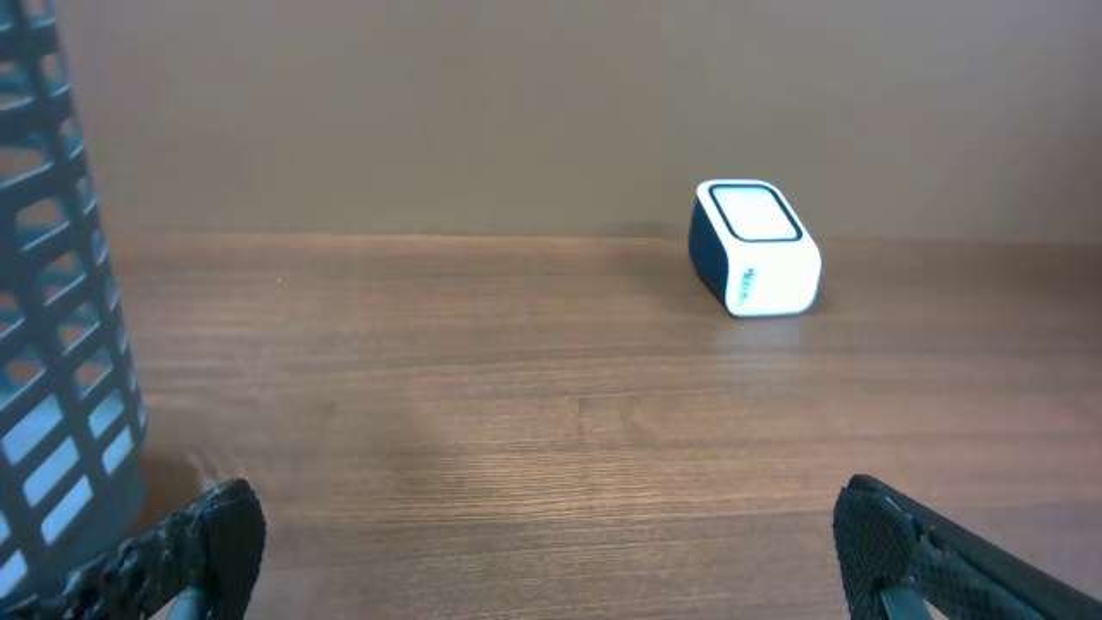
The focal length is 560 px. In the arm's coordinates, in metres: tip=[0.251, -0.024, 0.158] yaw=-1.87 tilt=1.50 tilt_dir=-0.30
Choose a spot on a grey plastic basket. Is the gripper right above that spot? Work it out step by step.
Grey plastic basket: pixel (50, 345)
Where the gripper would land: below the image
Offset right in the image: about -0.186 m
Offset up in the image: about 0.107 m
Image right, in the arm's axes = (cos(yaw), sin(yaw)) = (cos(-1.87), sin(-1.87)) = (-0.295, -0.956)
Image up, in the arm's axes = (-sin(yaw), cos(yaw)) = (0.956, -0.295)
Move = offset right * image right + offset up * image up = -0.186 * (-0.295, -0.956) + 0.107 * (0.956, -0.295) = (0.157, 0.146) m
Goal = tip + move = (0.251, -0.024) + (0.157, 0.146) = (0.408, 0.122) m
Distance to move = sqrt(0.157^2 + 0.146^2) = 0.214 m
Lined up (within 0.02 m)? 0.214 >= 0.02, so no
